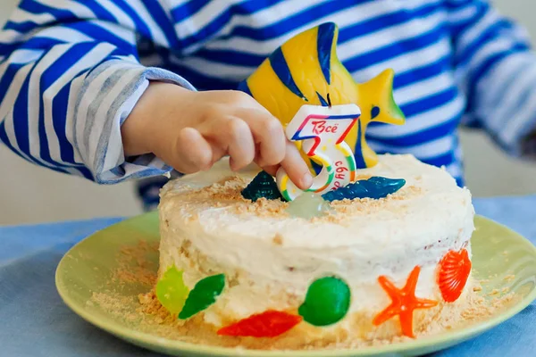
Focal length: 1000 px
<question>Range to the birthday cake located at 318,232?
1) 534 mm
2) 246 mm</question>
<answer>1) 534 mm</answer>
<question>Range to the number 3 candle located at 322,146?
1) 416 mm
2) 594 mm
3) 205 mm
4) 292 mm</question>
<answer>2) 594 mm</answer>
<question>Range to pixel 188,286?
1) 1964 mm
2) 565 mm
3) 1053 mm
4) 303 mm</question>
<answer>2) 565 mm</answer>
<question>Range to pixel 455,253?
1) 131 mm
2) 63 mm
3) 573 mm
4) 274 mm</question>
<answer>3) 573 mm</answer>
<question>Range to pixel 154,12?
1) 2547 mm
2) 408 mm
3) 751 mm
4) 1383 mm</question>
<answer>3) 751 mm</answer>
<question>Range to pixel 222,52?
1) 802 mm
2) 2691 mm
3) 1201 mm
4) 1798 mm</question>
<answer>1) 802 mm</answer>
